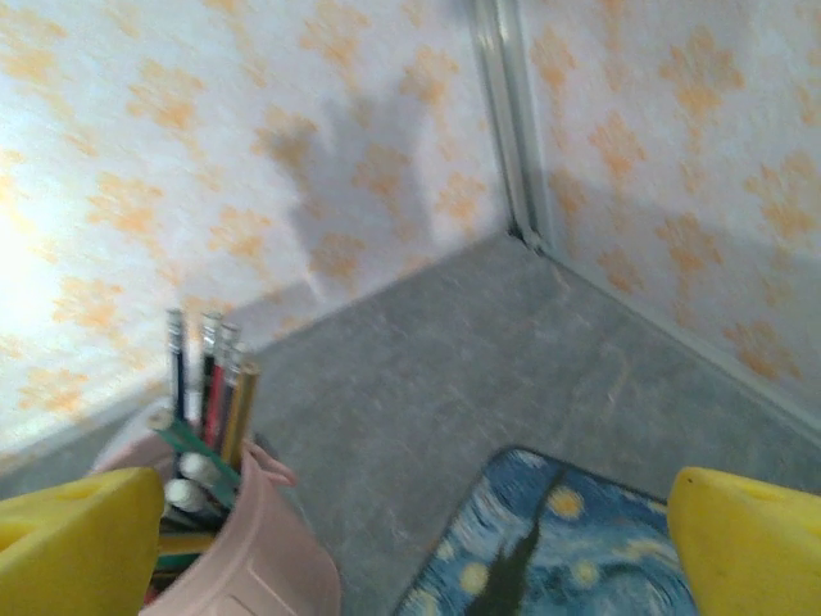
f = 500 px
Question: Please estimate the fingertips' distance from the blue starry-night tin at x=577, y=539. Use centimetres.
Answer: 12.8 cm

